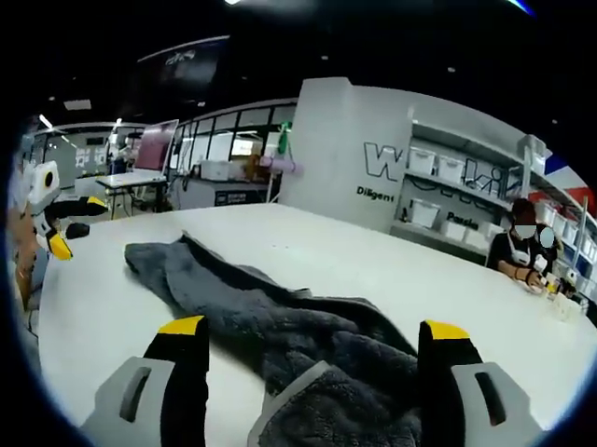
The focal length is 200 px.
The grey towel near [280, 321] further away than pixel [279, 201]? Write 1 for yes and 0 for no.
0
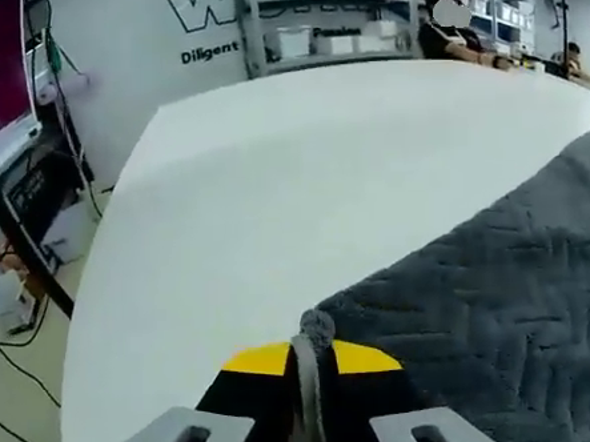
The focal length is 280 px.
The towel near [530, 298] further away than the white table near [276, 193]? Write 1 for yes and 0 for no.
0
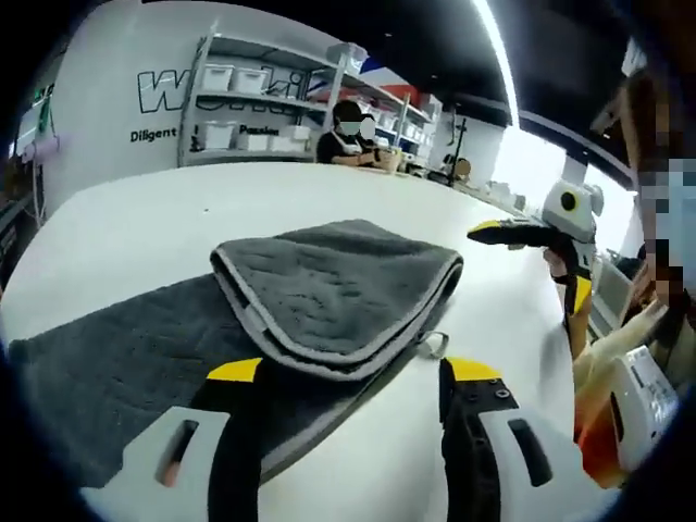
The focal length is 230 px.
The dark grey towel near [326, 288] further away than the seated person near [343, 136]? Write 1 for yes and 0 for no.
0
